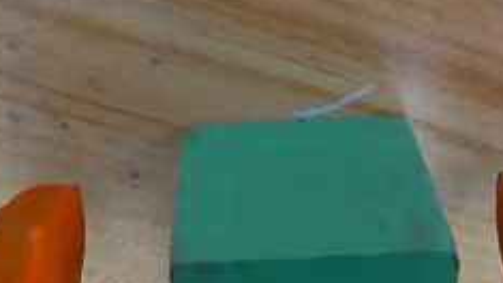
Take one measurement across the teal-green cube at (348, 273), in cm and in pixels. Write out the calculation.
Actual span ≈ 3.8 cm
Opposite edges: (171, 281), (456, 269)
Apparent span = sqrt((456 - 171)^2 + (281 - 269)^2) = 285 px
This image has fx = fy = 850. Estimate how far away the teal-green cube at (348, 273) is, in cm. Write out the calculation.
Distance from the camera = focal length * actual span / apparent span = 850 * 3.8 / 285 = 11.3 cm
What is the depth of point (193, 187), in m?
0.128
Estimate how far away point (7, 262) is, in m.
0.112
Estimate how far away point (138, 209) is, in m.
0.159
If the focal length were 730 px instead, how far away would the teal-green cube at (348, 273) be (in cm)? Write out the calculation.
Distance from the camera = focal length * actual span / apparent span = 730 * 3.8 / 285 = 9.7 cm
